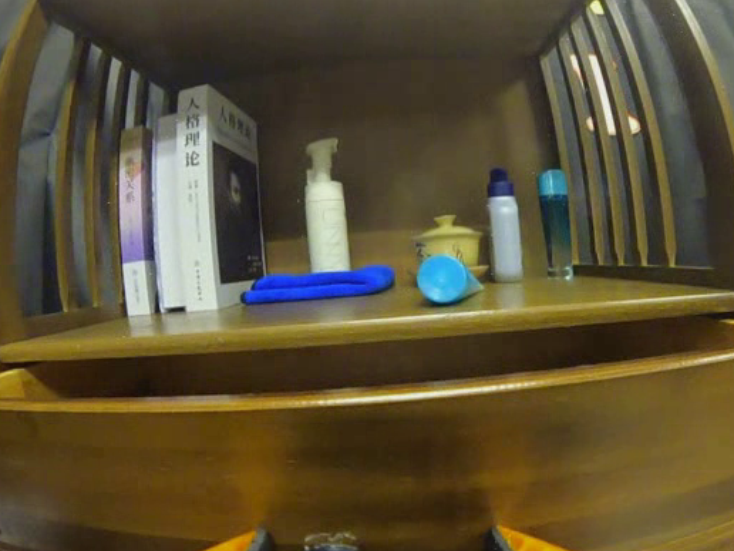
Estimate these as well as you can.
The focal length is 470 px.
Operator: What's the depth of the countertop stand books at column 197, row 202 in this frame, in m?
Robot: 0.438 m
Operator: From the camera, how far is the white pump bottle at column 326, row 208, in m?
Robot: 0.506 m
Operator: When you look at this picture and think about how far things are from the camera, which would you say is nearer, the wooden drawer at column 381, row 464 or the spot at pixel column 130, row 294?
Robot: the wooden drawer at column 381, row 464
Operator: What depth does the camera see the folded blue cloth at column 319, row 285 at, in m?
Robot: 0.455 m
Operator: Tell me the distance from the camera to the yellow lidded pot at column 451, row 238. Answer in m.
Robot: 0.473 m
